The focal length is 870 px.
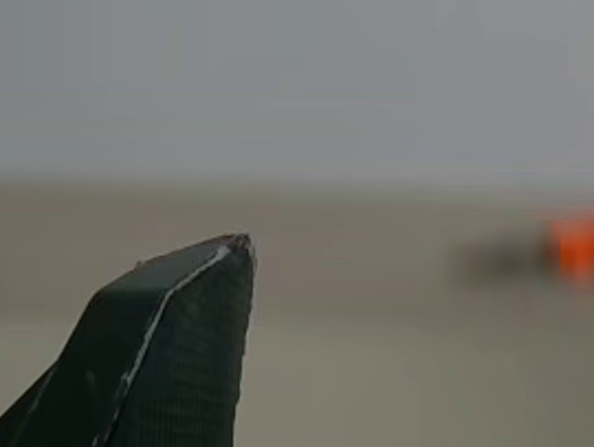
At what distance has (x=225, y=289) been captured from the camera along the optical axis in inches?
3.74

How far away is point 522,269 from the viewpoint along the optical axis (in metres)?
0.49

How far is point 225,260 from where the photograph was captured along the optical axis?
0.10 meters

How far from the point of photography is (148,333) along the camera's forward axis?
0.07 metres

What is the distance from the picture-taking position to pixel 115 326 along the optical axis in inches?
2.95
